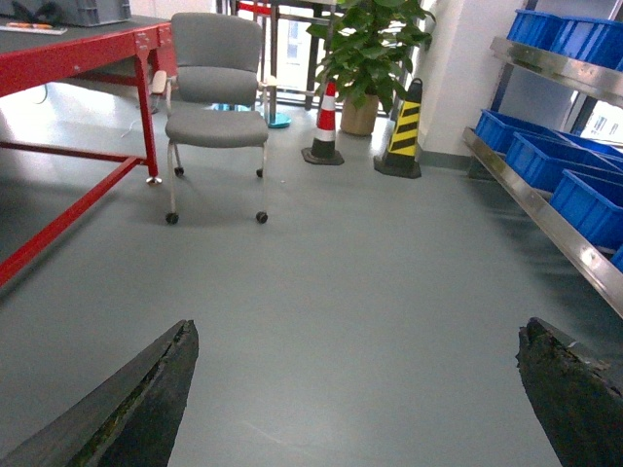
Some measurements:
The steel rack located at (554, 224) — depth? 168 cm.
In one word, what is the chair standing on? Floor
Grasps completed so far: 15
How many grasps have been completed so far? 15 grasps
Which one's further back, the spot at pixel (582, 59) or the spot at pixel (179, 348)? The spot at pixel (582, 59).
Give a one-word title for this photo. Workspace
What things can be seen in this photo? A grey chair, a red-framed table, two striped safety cones, a leafy plant, blue bins on metal shelves, and two dark gripper fingers.
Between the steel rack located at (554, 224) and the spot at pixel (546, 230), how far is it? 5 cm.
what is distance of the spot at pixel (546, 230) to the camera 172 cm.
